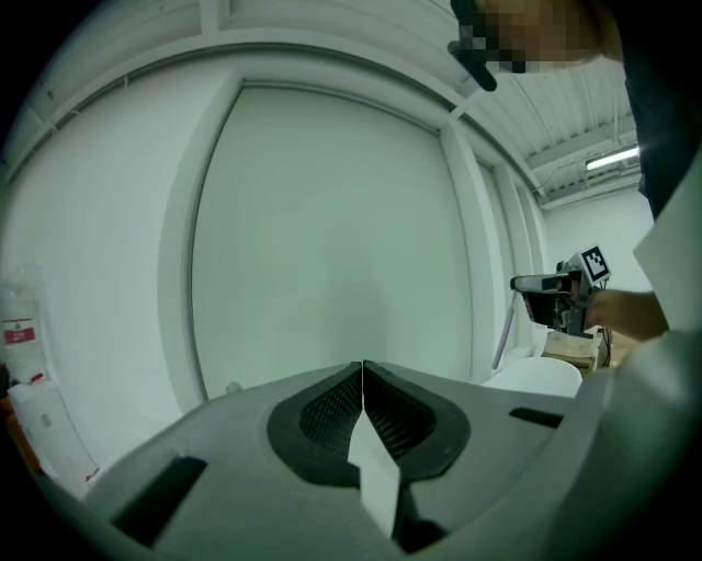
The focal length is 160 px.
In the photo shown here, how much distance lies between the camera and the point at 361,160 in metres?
0.777

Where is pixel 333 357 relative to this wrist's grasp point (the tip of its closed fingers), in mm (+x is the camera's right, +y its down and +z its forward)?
(-89, 267, 534)

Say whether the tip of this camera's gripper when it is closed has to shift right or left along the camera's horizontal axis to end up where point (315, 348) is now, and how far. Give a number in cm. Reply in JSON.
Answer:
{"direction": "left", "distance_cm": 16.0}

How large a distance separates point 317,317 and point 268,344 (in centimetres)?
21.7

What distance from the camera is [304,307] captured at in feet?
2.038

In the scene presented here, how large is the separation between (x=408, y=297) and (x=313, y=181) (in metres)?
0.719

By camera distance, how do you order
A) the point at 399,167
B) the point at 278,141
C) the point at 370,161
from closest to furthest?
the point at 278,141, the point at 370,161, the point at 399,167

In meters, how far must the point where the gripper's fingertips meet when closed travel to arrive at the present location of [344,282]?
0.583

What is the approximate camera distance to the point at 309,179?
26.33 inches

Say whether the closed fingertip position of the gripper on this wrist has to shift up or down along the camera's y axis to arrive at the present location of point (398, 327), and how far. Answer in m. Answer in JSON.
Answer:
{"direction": "down", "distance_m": 0.173}

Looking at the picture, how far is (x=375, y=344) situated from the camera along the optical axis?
71.7cm

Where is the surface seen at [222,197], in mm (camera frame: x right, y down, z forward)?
(-536, -338, 529)

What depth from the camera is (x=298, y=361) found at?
594mm

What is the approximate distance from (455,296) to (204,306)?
50.69 inches

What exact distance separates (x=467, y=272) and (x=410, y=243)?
0.555m

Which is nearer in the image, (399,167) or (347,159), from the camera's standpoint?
(347,159)

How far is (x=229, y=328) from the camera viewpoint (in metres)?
0.514

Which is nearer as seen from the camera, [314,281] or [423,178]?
[314,281]

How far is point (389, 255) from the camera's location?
0.783 metres

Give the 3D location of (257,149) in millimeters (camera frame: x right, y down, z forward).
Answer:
(-448, -611, 586)

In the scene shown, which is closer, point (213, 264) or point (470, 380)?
point (213, 264)

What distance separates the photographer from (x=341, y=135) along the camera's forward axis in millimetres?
750

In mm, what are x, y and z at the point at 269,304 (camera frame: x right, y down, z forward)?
(-315, 89, 576)

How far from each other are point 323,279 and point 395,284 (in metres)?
0.348

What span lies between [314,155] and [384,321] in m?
0.873

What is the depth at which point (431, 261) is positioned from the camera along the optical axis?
0.890 m

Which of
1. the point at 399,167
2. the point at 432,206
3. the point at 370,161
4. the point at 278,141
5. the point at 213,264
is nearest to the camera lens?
the point at 213,264
